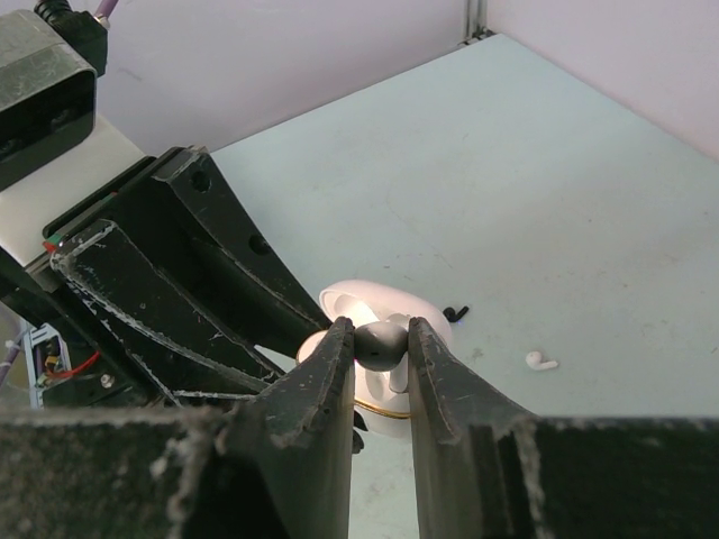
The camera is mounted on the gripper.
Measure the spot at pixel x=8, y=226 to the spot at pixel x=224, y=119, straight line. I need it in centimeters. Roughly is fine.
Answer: 71 cm
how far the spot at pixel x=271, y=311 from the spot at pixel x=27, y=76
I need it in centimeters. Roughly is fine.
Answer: 11 cm
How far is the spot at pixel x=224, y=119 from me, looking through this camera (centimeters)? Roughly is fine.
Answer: 83 cm
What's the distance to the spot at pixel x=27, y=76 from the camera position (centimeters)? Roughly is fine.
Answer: 13 cm
